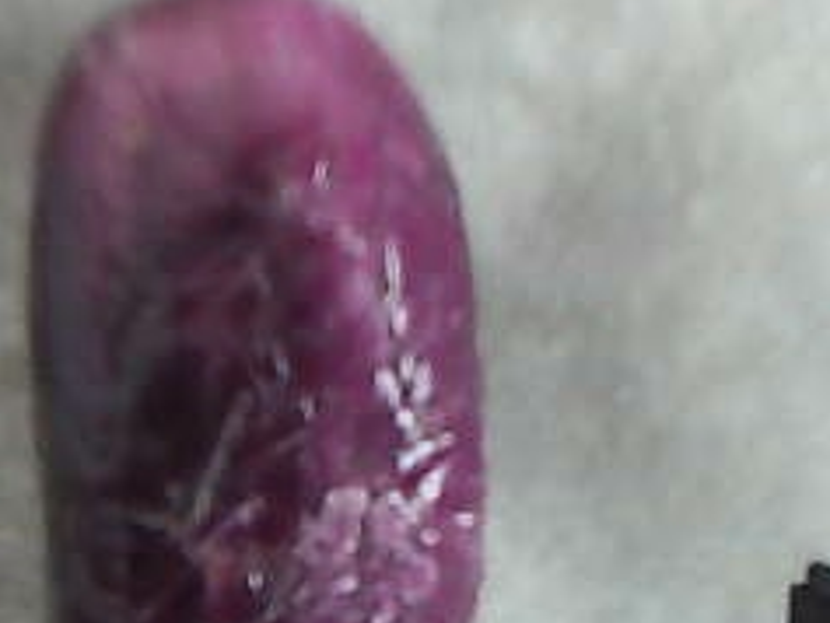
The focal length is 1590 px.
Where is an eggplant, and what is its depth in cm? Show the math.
Position in the image: (260, 582)
Edges: (52, 570), (482, 551)
Size in pixels = √((482 − 52)² + (570 − 551)²) = 430 px
Real size ≈ 4.1 cm
Depth = focal length × real size / size in pixels = 1590 × 4.1 / 430 = 15.2 cm
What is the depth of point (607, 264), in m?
0.178
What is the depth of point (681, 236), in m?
0.178
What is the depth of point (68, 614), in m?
0.146
